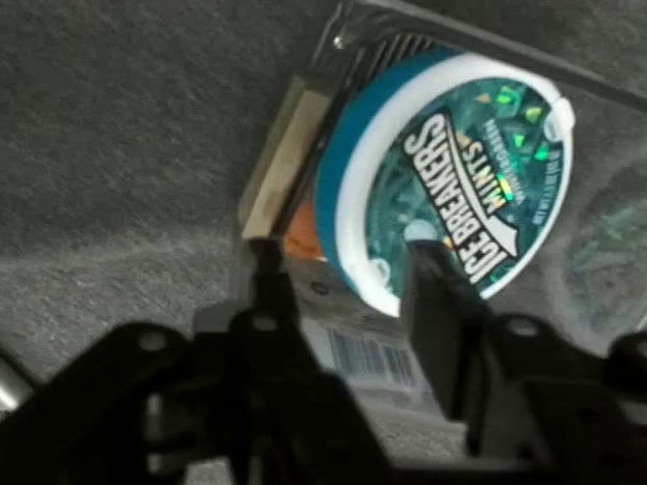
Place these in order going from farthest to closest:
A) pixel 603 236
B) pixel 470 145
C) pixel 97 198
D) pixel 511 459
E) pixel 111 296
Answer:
pixel 603 236 → pixel 111 296 → pixel 97 198 → pixel 470 145 → pixel 511 459

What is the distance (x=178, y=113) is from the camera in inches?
9.36

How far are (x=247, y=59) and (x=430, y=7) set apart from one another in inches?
2.27

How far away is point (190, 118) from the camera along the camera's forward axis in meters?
0.239

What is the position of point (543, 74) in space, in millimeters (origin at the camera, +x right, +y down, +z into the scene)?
(69, -54, 251)

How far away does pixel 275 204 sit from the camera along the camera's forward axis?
245mm

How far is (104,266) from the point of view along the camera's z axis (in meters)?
0.264

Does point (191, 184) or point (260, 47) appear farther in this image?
point (191, 184)

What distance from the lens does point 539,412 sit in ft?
0.337

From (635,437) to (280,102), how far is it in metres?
0.166

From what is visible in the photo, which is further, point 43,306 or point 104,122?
point 43,306

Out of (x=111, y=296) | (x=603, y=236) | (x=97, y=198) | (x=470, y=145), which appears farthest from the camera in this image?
(x=603, y=236)

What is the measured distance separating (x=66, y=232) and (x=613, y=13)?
19.0 cm

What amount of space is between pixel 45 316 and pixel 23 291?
0.045 feet

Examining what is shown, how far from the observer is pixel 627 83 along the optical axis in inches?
10.39

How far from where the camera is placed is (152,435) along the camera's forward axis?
0.115 meters

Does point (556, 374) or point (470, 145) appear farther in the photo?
point (470, 145)

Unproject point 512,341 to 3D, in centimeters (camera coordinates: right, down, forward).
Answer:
(3.0, 1.6, 12.9)

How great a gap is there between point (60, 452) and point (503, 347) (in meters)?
0.071

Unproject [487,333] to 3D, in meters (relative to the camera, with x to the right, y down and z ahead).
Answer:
(0.027, 0.015, 0.134)

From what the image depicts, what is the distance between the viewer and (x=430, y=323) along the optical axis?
0.162 m

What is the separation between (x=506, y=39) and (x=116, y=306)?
0.161 metres

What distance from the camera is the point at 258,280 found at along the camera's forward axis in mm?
148
